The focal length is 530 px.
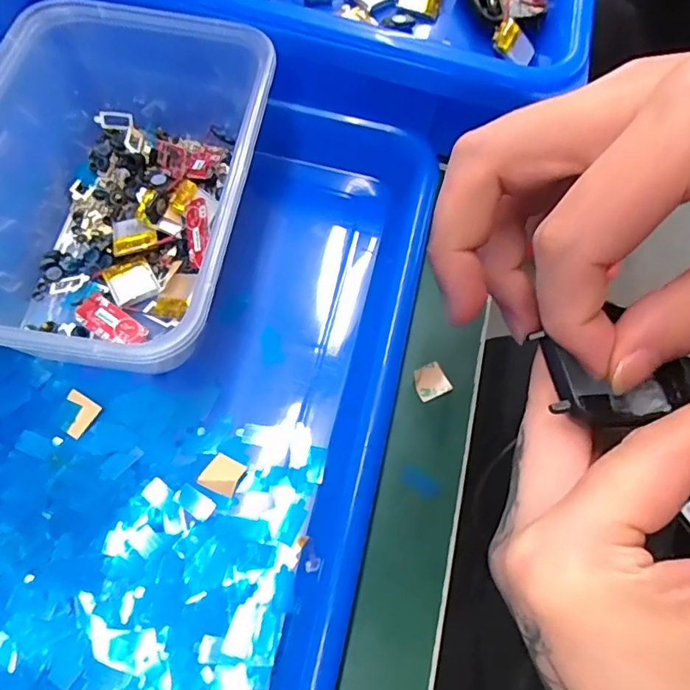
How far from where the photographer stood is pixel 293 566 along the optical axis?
19.7 centimetres

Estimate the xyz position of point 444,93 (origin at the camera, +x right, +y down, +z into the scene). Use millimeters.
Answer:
(45, -114, 239)

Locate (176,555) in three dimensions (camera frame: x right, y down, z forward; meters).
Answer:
(-0.062, 0.077, 0.194)

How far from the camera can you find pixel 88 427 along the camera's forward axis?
0.210 meters

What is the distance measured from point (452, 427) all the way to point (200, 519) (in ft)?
0.365

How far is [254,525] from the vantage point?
0.204 metres

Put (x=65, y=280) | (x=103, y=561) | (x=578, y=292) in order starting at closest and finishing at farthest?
(x=578, y=292)
(x=103, y=561)
(x=65, y=280)

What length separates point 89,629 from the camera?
0.181 metres

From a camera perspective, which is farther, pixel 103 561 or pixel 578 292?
pixel 103 561

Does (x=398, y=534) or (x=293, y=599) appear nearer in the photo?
(x=293, y=599)

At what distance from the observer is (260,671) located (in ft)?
0.592

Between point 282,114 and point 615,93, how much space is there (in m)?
0.174

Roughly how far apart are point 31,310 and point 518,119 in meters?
0.207

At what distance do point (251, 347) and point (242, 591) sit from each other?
0.098 meters

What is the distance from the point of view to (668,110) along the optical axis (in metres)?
0.119

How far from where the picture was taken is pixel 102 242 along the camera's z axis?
24.1 centimetres

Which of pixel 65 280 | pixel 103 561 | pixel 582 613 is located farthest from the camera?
pixel 65 280

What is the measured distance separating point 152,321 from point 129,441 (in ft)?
0.172

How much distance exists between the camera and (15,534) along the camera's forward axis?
7.59 inches

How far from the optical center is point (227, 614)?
0.188m

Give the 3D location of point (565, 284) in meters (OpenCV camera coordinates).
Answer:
(0.058, -0.016, 0.138)

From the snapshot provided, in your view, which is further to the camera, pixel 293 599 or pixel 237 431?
pixel 237 431
